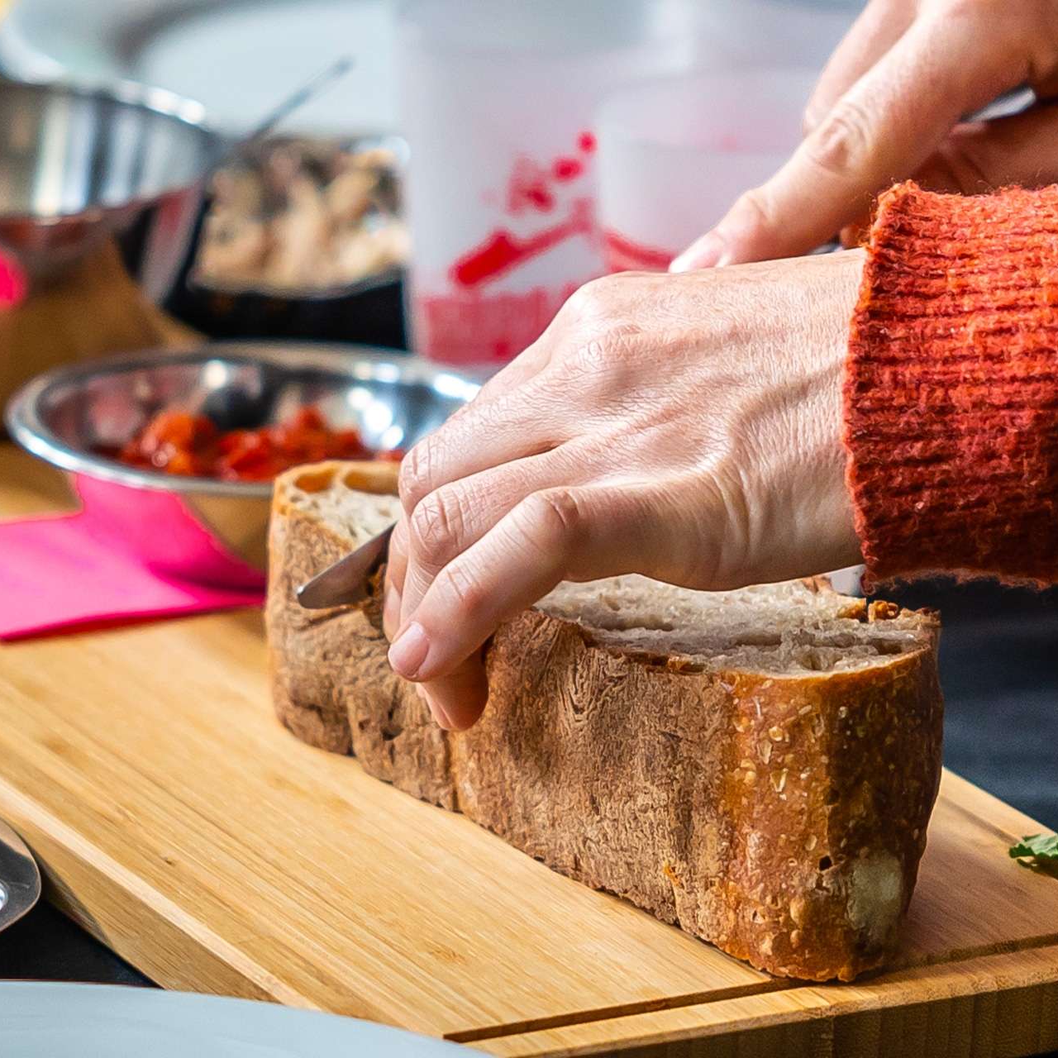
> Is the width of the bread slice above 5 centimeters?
Yes
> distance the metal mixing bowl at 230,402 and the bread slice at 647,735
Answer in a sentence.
Taking depth into account, the metal mixing bowl at 230,402 and the bread slice at 647,735 are 37.8 centimeters apart.
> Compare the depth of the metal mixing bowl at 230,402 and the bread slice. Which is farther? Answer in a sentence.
As for the metal mixing bowl at 230,402 and the bread slice, the farther away is the metal mixing bowl.
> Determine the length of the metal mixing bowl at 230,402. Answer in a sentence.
The overall length of the metal mixing bowl at 230,402 works out to 16.8 centimeters.
